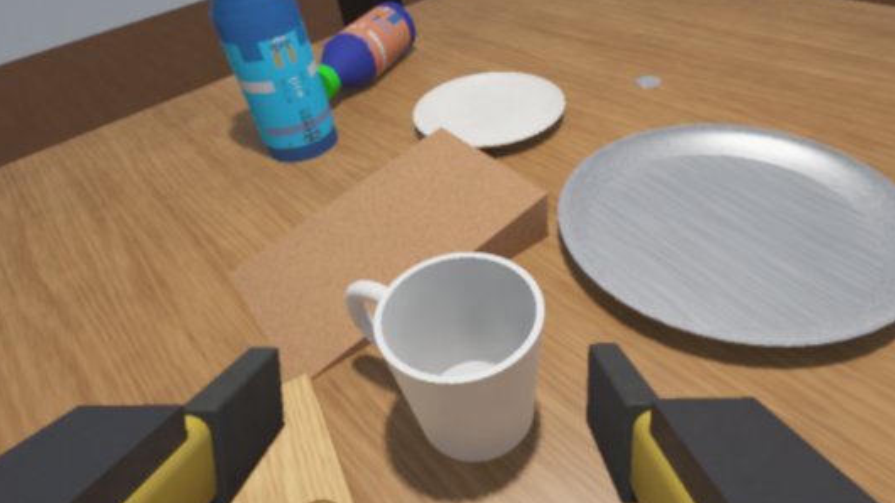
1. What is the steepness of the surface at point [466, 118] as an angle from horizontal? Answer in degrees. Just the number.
0
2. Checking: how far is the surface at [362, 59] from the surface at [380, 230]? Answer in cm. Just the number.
26.3
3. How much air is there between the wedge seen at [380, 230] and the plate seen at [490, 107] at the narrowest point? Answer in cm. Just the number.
1.0
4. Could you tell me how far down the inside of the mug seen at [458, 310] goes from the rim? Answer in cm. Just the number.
7.5
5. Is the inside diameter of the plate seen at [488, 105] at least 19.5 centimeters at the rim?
no
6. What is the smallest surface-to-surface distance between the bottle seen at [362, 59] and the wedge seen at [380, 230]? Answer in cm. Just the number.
16.4
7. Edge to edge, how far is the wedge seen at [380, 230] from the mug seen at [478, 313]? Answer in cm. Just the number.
1.9
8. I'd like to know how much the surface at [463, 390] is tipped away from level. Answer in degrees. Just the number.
86
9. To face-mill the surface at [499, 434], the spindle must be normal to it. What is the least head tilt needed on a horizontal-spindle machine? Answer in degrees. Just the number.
5
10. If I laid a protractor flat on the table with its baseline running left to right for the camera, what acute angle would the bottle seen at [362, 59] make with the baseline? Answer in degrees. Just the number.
65
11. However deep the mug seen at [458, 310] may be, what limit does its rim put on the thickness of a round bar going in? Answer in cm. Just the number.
6.8
